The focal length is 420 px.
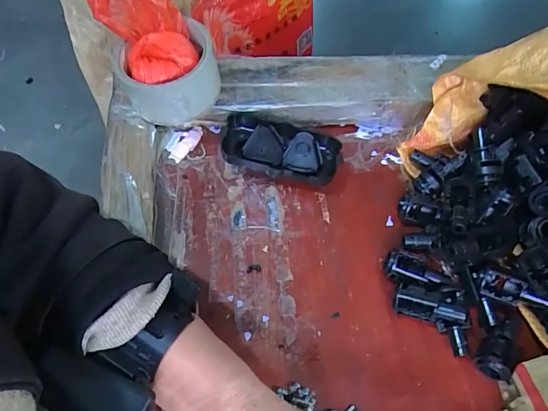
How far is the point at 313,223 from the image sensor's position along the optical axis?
38.0 centimetres

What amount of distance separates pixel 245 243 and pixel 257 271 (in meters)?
0.027

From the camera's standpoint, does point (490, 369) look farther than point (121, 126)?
No

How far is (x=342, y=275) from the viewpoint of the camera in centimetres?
35.8

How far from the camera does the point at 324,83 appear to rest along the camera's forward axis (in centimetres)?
42.5

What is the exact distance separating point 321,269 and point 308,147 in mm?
118

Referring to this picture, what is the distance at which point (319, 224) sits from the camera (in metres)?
0.378

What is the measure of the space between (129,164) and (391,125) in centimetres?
26.2

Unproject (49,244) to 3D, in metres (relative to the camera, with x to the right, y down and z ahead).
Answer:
(-0.133, 0.023, 0.246)

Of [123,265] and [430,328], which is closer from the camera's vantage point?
[123,265]

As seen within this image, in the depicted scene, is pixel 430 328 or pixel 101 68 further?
pixel 101 68

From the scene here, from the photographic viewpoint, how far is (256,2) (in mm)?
696

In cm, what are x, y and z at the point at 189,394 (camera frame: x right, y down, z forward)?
(-4.9, 10.9, 24.0)

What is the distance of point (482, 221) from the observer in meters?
0.355

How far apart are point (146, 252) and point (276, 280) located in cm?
11.9

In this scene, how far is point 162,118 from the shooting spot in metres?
0.383

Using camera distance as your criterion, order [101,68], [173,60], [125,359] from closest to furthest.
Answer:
[125,359] → [173,60] → [101,68]

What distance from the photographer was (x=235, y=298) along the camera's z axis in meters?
0.338

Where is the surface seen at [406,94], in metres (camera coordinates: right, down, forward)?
(0.135, -0.113, 0.423)

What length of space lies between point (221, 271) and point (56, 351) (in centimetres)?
14.1

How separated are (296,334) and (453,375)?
12.7 centimetres

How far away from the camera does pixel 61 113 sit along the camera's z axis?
4.651 ft

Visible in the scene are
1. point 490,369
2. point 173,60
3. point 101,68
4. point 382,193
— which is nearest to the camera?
point 490,369
